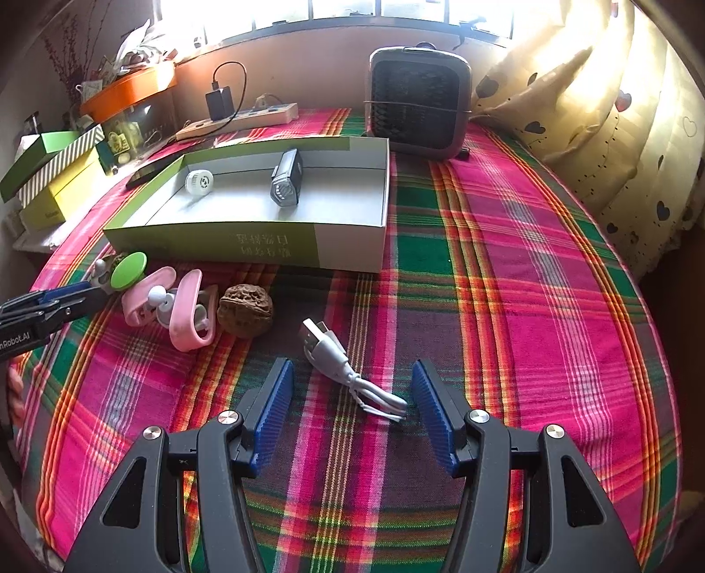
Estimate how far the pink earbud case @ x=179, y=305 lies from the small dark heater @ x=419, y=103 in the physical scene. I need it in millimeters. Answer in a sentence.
A string stretched from the small dark heater @ x=419, y=103 to the pink earbud case @ x=179, y=305 would measure 282 millimeters.
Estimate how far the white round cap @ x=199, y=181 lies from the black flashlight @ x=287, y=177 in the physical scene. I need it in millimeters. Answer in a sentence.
A string stretched from the black flashlight @ x=287, y=177 to the white round cap @ x=199, y=181 would measure 109 millimeters.
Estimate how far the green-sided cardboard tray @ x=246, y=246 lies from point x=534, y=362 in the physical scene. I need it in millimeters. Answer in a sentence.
A string stretched from point x=534, y=362 to the green-sided cardboard tray @ x=246, y=246 would measure 184 millimeters.
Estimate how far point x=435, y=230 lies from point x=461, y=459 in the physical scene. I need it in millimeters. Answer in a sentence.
A string stretched from point x=461, y=459 to point x=435, y=230 would measure 163 millimeters.
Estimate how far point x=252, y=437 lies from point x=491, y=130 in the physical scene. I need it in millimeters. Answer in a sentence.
A string stretched from point x=491, y=130 to point x=252, y=437 would measure 588 millimeters.
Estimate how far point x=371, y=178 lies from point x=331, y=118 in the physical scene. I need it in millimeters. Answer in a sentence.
A string stretched from point x=331, y=118 to point x=371, y=178 would measure 273 millimeters.
